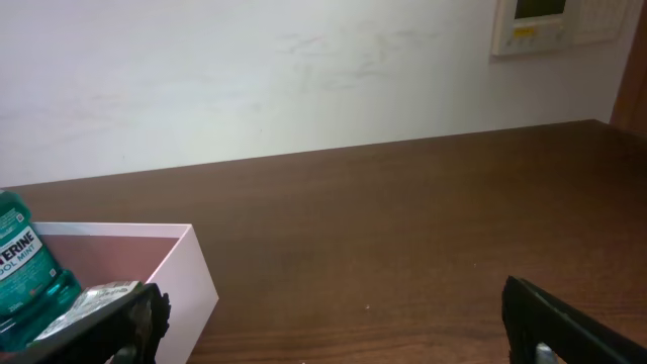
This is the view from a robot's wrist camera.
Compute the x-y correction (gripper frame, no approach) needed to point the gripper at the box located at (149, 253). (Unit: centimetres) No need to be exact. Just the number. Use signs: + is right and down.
(-16, 12)
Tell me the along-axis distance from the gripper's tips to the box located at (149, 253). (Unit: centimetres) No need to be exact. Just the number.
18
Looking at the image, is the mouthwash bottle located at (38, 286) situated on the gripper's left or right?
left
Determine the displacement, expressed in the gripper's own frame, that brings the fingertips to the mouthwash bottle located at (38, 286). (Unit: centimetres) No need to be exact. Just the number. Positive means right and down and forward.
(-26, 14, 16)
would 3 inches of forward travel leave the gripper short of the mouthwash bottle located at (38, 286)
Yes.
